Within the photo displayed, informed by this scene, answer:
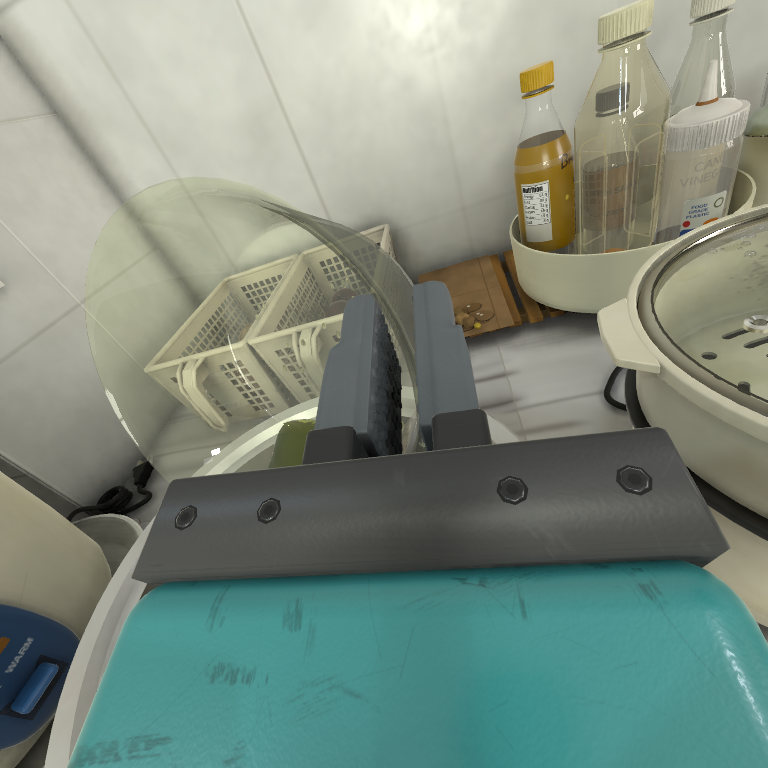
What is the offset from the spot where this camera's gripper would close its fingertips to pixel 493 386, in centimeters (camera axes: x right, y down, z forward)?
(11.3, 2.1, 28.2)

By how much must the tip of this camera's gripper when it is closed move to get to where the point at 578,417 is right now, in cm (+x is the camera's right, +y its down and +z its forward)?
(17.2, 4.9, 21.6)

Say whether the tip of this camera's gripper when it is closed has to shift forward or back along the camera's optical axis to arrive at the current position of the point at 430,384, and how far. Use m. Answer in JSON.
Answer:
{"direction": "back", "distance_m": 0.042}

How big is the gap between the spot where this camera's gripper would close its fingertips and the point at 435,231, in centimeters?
52.0

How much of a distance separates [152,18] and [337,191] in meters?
0.283

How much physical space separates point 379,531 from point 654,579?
0.125 feet

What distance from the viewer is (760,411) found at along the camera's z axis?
12.5 centimetres

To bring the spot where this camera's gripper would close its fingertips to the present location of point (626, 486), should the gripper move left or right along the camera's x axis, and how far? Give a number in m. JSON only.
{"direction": "right", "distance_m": 0.029}

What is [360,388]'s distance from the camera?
0.303 feet

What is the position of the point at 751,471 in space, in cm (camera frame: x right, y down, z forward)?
(13.7, 3.3, 14.0)

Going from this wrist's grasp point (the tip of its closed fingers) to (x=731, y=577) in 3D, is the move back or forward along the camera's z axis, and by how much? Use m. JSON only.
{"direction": "forward", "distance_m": 0.055}

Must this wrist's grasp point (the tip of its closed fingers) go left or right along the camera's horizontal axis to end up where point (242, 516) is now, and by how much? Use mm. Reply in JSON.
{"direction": "left", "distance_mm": 34}

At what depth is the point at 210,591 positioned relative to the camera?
63 millimetres

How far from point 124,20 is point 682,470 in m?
0.706

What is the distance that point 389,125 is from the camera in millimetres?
505

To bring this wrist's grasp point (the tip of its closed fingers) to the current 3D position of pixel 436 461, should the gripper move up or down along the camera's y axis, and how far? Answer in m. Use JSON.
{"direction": "down", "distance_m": 0.032}

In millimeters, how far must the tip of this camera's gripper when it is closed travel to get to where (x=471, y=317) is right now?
363

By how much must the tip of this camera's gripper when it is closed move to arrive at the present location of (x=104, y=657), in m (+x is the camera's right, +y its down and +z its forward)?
(-0.143, 0.150, 0.051)

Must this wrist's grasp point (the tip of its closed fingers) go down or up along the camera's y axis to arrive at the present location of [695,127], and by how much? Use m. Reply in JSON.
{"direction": "up", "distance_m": 0.197}

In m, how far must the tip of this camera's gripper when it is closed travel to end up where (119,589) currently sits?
0.211
